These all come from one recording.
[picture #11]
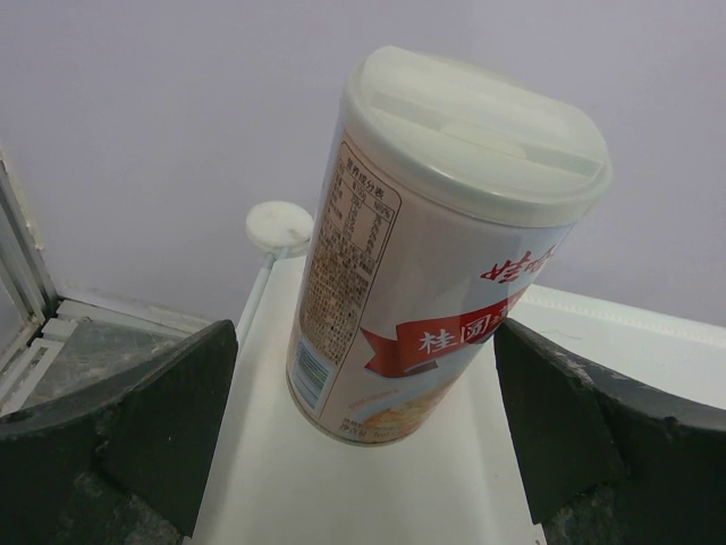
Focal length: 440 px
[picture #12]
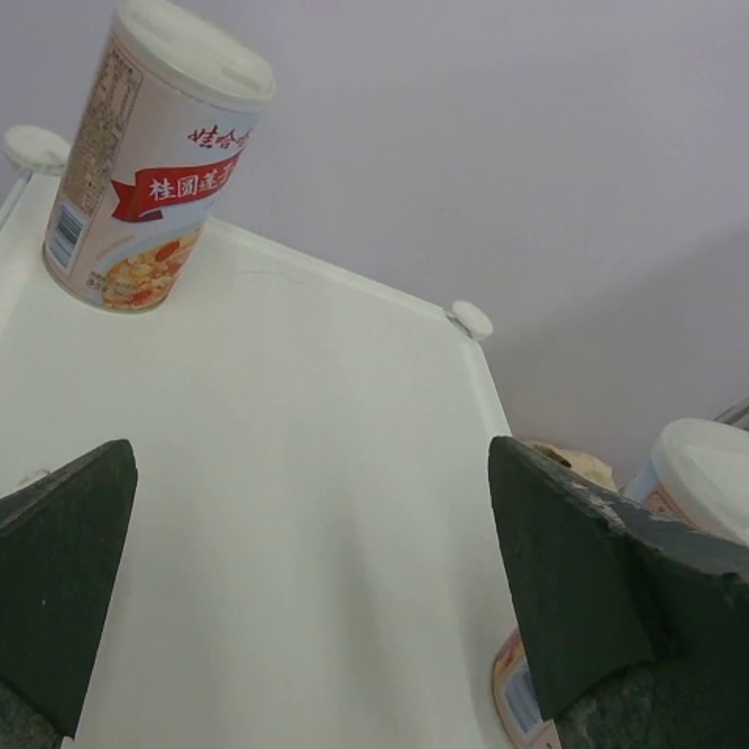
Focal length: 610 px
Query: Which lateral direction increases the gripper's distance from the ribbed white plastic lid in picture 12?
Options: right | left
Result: right
